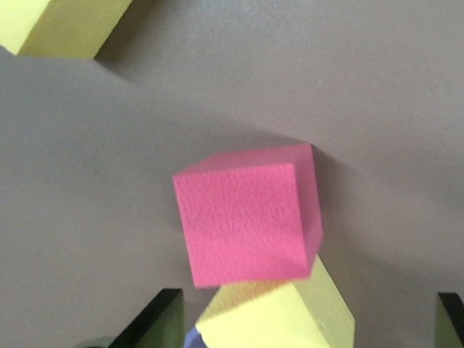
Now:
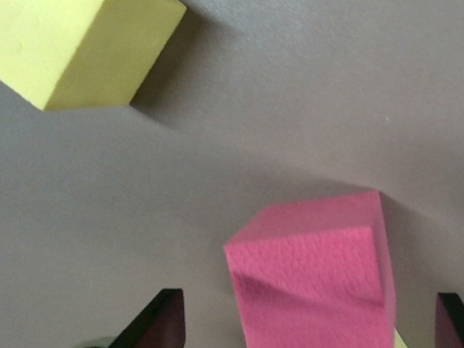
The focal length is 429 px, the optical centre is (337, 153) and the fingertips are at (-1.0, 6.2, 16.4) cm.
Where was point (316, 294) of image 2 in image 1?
[248, 218]
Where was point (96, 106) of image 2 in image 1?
[64, 57]
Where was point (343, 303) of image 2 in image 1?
[269, 226]
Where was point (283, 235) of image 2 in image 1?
[223, 169]
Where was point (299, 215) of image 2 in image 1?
[239, 158]
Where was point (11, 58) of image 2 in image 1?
out of view
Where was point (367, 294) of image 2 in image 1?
[289, 219]
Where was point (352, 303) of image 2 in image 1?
[276, 226]
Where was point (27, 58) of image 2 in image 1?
[2, 9]
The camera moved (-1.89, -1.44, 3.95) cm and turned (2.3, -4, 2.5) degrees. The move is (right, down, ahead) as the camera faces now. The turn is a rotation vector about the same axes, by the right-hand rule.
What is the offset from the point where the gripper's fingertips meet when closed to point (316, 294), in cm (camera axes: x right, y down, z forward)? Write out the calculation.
In image 1: (248, 218)
Lens distortion: small
With the camera's turn undone = (248, 218) rotated by (-2.3, 4, -2.5) degrees = (282, 238)
Parallax in y = 238 − 294 = -56 px
Pixels from centre = 238 − 153 = 85 px
Depth = (focal length × move down − pixels from centre × move ahead) / parallax = (429 × (-1.44) − 85 × 3.95) / (-56) = (-617.76 − 335.75) / (-56) = -953.51 / (-56) = 17.0 cm
Right of the camera = (x − centre x) × depth / focal length = (316 − 337) × 17.0 / 429 = -0.8 cm
Down from the camera = (y − centre y) × depth / focal length = (294 − 153) × 17.0 / 429 = 5.6 cm
From the fingertips = (right, down, depth) − fingertips = (-0.8, 5.6, 17.0) − (-1.0, 6.2, 16.4) = (0.2, -0.6, 0.6) cm
Is that point where the fingertips would close? maybe
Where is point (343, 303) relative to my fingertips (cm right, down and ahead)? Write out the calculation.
In image 1: (269, 226)
Lens distortion: small
With the camera's turn undone = (269, 226) rotated by (-2.3, 4, -2.5) degrees = (303, 245)
Parallax in y = 245 − 303 = -58 px
Pixels from centre = 245 − 153 = 92 px
Depth = (focal length × move down − pixels from centre × move ahead) / parallax = (429 × (-1.44) − 92 × 3.95) / (-58) = (-617.76 − 363.4) / (-58) = -981.16 / (-58) = 16.9 cm
Right of the camera = (x − centre x) × depth / focal length = (343 − 337) × 16.9 / 429 = 0.2 cm
Down from the camera = (y − centre y) × depth / focal length = (303 − 153) × 16.9 / 429 = 5.9 cm
From the fingertips = (right, down, depth) − fingertips = (0.2, 5.9, 16.9) − (-1.0, 6.2, 16.4) = (1.2, -0.3, 0.5) cm
Is that point where the fingertips would close? yes
